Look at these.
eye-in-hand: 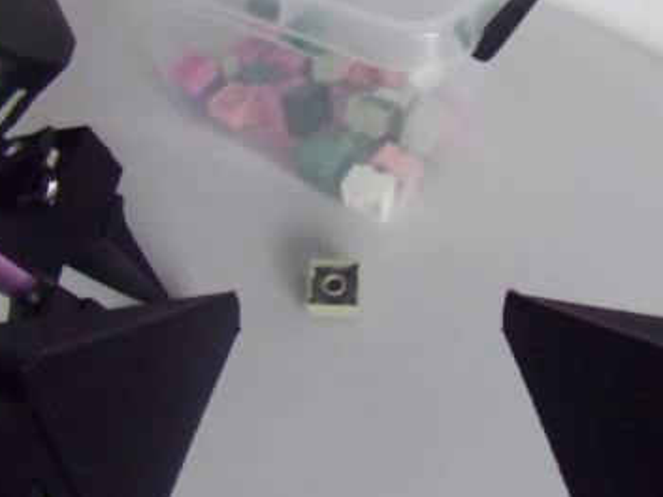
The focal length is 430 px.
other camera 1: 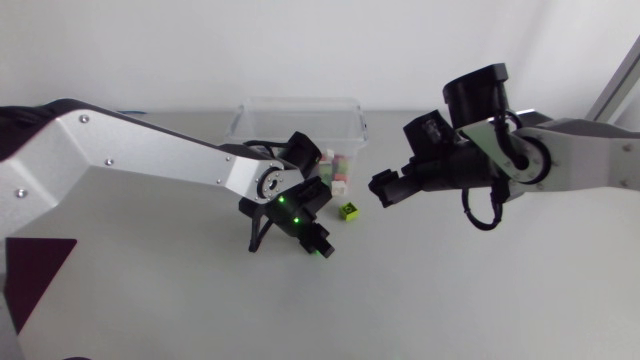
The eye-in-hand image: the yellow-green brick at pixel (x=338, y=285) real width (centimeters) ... 3
